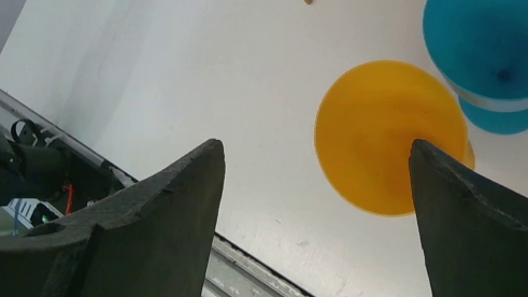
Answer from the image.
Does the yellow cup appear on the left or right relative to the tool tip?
right

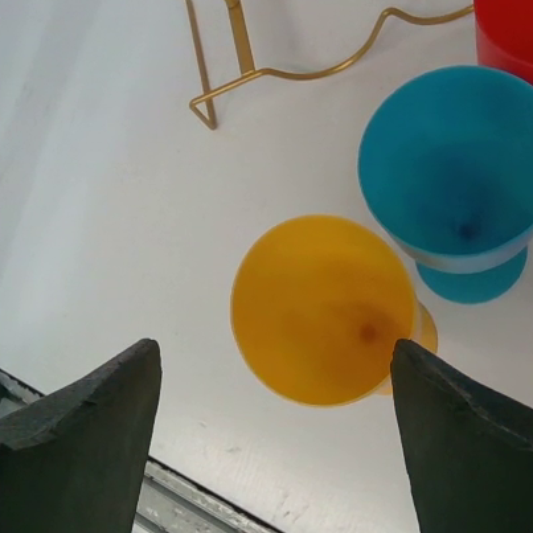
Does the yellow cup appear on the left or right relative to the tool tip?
right

